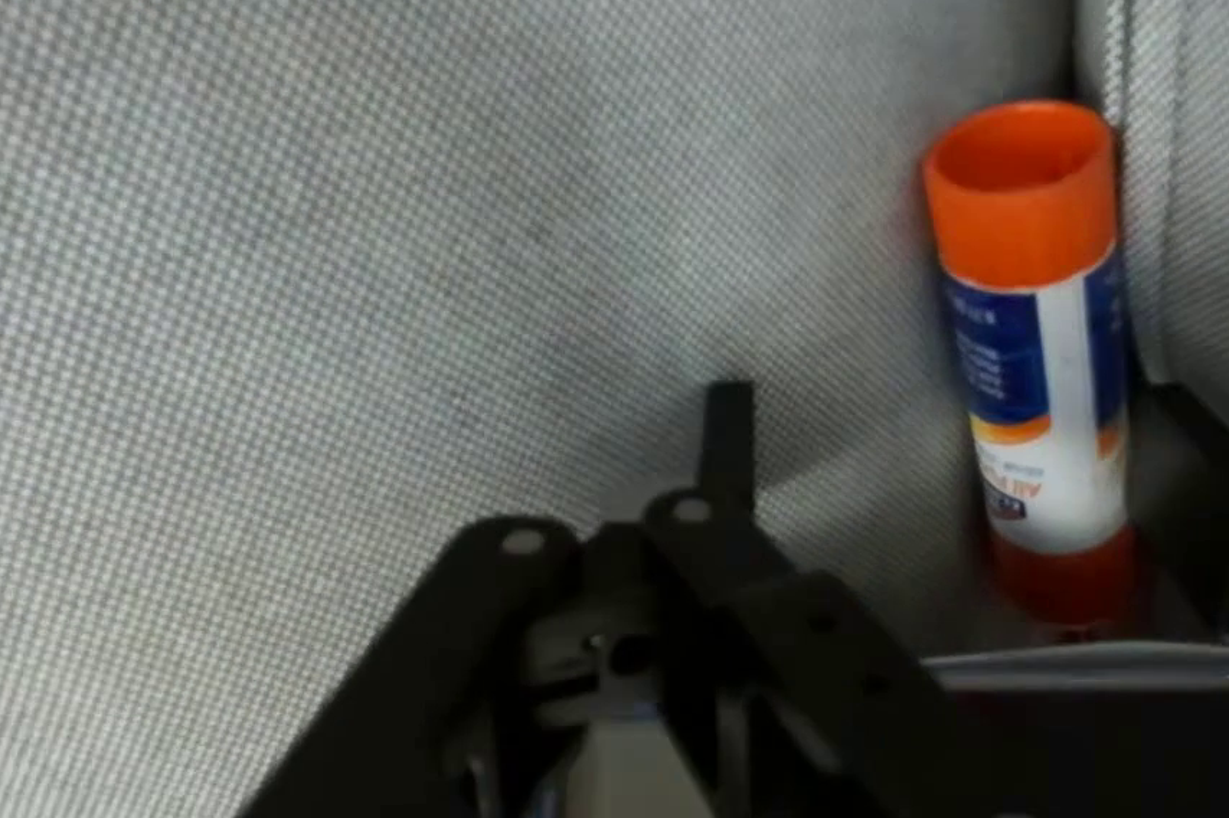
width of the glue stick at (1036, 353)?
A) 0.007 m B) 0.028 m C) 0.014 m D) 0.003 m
B
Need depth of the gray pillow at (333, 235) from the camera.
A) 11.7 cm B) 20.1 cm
A
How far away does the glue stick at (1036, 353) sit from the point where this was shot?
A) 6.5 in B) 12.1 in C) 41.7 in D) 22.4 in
A
